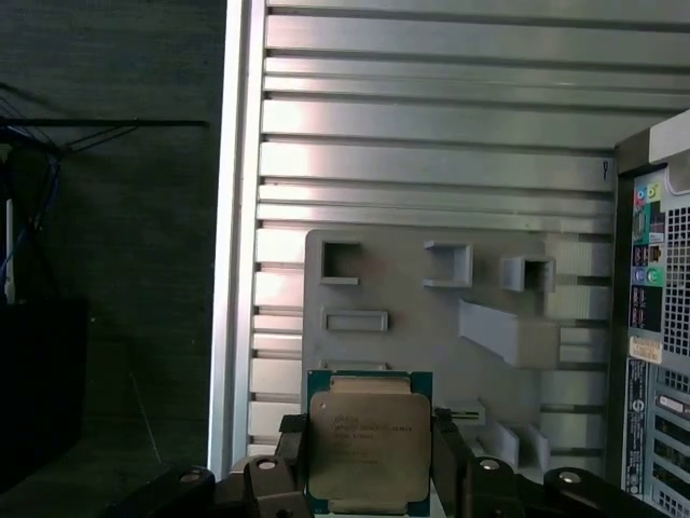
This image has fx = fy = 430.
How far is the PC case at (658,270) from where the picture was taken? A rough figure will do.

34 centimetres

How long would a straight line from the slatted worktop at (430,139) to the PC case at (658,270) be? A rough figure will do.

22 centimetres

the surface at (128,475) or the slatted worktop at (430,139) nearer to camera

The slatted worktop at (430,139)

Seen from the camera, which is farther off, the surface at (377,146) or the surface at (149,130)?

The surface at (149,130)

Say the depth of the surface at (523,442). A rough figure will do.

37 centimetres

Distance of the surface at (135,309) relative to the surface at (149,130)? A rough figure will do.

53 centimetres

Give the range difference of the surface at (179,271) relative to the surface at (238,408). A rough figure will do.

85 centimetres

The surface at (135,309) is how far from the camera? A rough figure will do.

124 centimetres

